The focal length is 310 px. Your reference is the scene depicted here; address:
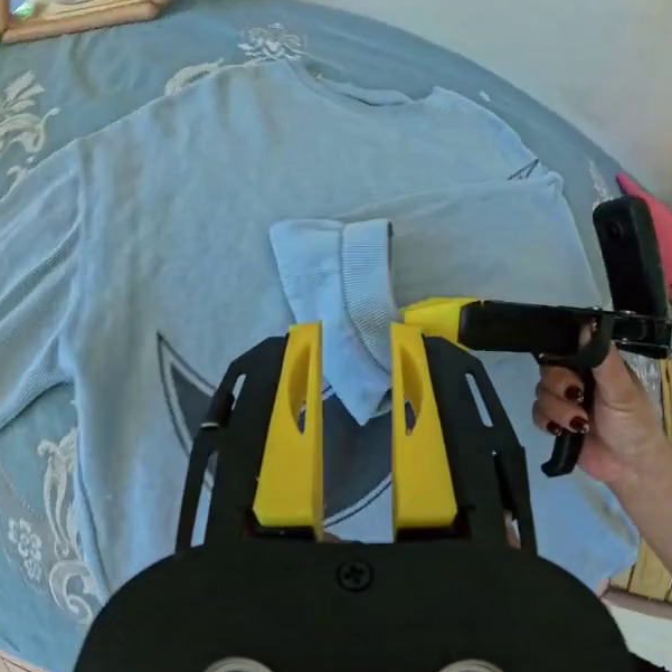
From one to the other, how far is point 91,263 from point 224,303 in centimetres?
11.4

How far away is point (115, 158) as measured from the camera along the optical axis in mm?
215

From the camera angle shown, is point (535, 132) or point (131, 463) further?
point (535, 132)

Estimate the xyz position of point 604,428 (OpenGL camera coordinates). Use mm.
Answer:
(153, -53, -134)

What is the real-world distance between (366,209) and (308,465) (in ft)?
0.843

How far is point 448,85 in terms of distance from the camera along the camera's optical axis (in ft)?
1.234

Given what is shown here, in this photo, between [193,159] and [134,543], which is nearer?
[134,543]

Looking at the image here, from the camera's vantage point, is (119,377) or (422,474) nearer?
(422,474)

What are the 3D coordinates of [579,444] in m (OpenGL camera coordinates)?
(0.148, -0.067, -0.149)

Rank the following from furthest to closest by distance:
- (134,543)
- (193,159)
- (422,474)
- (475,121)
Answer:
(475,121), (193,159), (134,543), (422,474)

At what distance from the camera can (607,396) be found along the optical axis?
0.127 m

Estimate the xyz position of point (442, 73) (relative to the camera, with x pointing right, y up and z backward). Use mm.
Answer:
(164, 426, -381)

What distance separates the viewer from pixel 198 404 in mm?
207

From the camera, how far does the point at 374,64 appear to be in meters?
0.336

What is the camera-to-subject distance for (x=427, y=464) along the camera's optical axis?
7.0 cm

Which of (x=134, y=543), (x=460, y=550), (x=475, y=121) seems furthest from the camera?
(x=475, y=121)

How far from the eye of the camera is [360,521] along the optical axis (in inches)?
8.66

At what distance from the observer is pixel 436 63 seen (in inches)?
15.18

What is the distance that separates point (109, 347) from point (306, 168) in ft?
0.740

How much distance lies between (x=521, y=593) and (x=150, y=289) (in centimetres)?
25.4

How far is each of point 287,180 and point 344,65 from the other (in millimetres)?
227

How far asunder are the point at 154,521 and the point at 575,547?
1.498 ft

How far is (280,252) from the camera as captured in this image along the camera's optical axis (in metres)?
0.230
